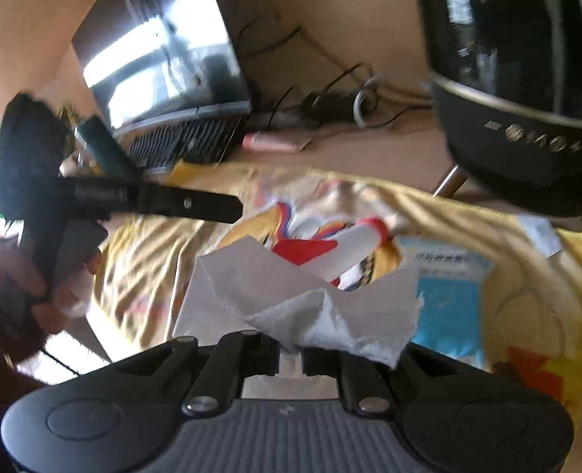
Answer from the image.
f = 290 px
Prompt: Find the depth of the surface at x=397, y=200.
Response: about 0.32 m

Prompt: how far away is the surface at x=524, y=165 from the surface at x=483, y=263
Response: about 0.09 m

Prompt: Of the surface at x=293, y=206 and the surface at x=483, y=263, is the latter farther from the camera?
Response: no

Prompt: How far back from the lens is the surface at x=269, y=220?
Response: about 0.37 m

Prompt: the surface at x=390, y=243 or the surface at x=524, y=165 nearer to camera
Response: the surface at x=524, y=165

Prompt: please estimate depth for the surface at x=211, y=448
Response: about 0.04 m

